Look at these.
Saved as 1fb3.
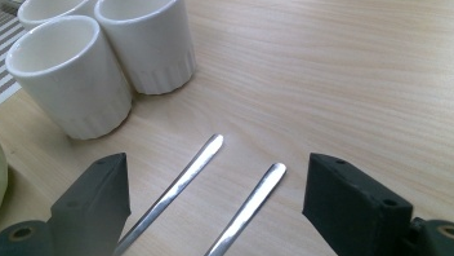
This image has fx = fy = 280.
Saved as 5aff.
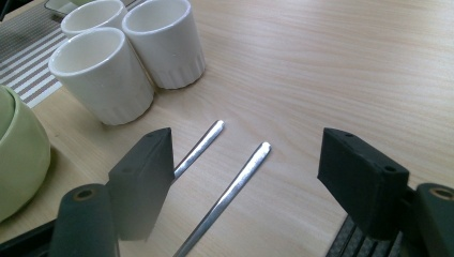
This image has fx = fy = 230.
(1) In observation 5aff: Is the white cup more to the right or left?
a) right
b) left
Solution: b)
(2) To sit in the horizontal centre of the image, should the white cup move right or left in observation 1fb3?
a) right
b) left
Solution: a)
